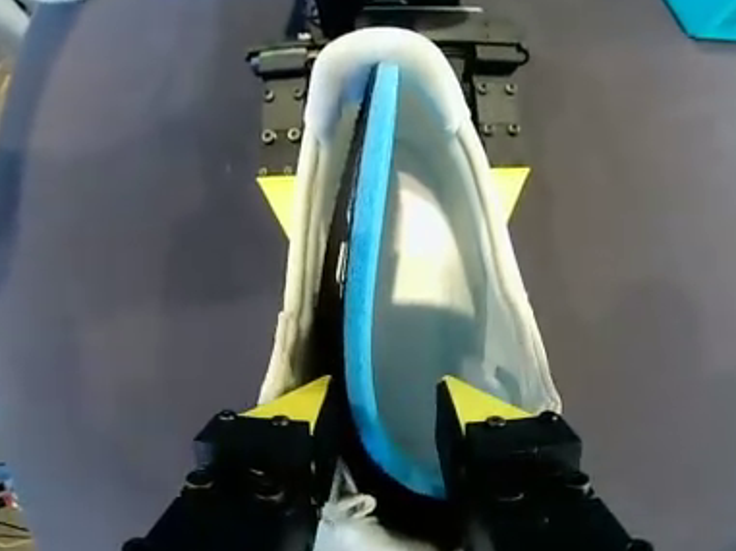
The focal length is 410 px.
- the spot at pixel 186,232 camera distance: 9 inches
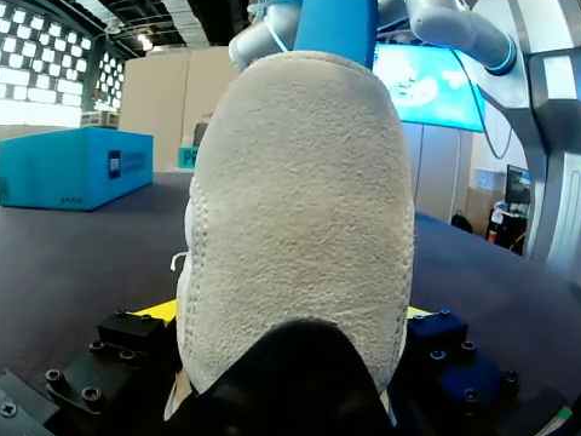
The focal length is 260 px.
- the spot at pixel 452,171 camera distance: 91 inches
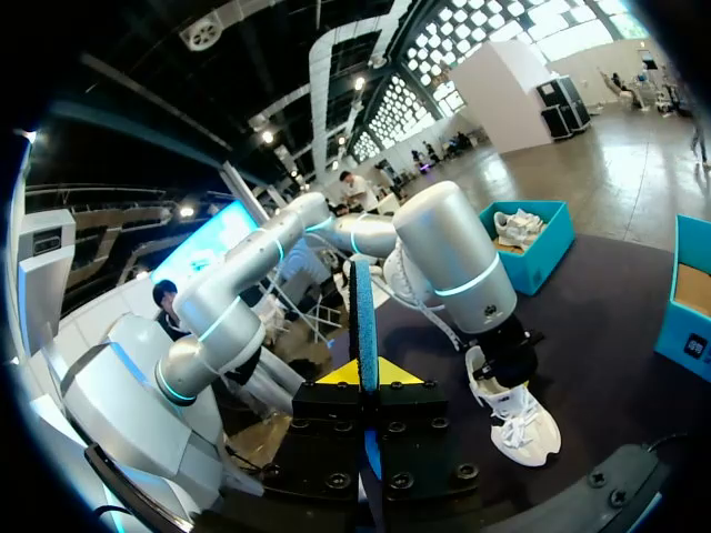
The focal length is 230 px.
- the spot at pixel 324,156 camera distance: 286 inches
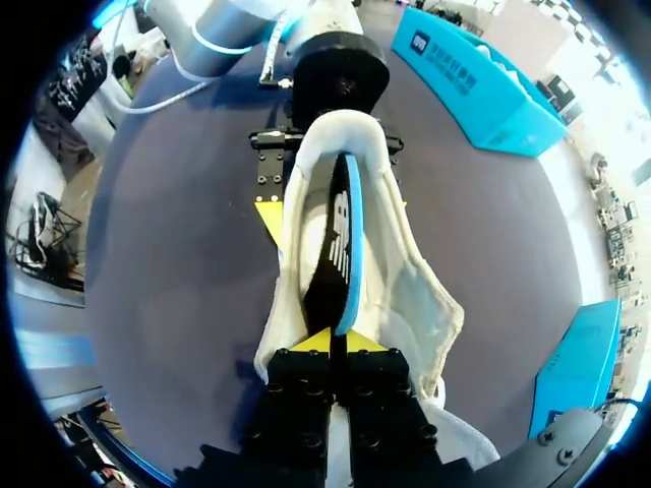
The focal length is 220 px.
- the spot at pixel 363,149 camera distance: 4 inches
